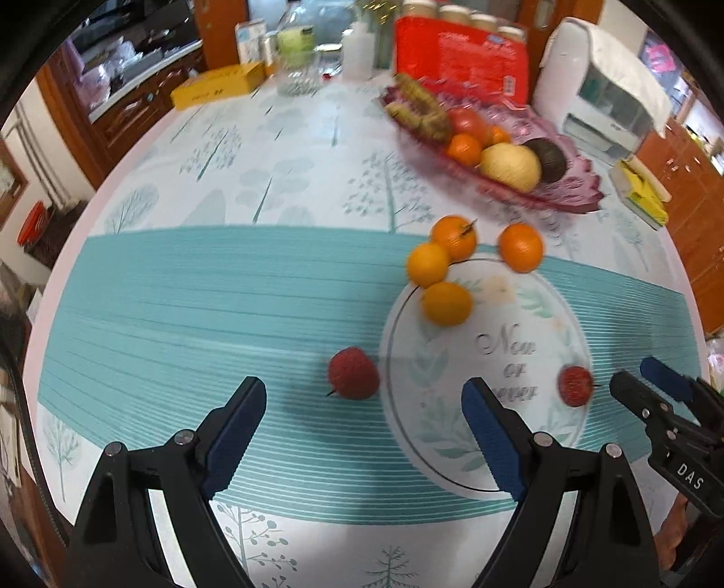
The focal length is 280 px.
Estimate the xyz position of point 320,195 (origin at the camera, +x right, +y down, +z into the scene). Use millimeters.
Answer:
(-39, -108, 254)

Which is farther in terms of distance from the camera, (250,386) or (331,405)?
(331,405)

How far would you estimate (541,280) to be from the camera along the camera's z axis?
0.743 ft

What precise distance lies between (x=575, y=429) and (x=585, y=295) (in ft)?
0.458

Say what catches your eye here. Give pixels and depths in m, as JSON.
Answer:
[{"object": "red fruit", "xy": [353, 373], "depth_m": 0.158}, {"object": "teal tablecloth", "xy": [181, 317], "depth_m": 0.195}]

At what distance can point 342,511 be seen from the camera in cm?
14.5

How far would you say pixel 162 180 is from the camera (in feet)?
0.887

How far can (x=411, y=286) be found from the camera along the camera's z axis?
0.216 m

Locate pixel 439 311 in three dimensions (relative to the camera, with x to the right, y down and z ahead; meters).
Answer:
(0.054, 0.003, 0.186)

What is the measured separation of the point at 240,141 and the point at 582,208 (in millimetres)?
403

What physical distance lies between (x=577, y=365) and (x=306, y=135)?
1.298 ft

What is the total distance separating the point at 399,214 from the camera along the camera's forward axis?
248mm

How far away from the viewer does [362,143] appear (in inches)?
11.74

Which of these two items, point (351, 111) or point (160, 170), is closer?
point (160, 170)

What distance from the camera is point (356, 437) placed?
167 mm

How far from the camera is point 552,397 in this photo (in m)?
0.180

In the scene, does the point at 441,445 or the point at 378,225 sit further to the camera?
the point at 378,225

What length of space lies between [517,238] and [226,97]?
0.552 metres
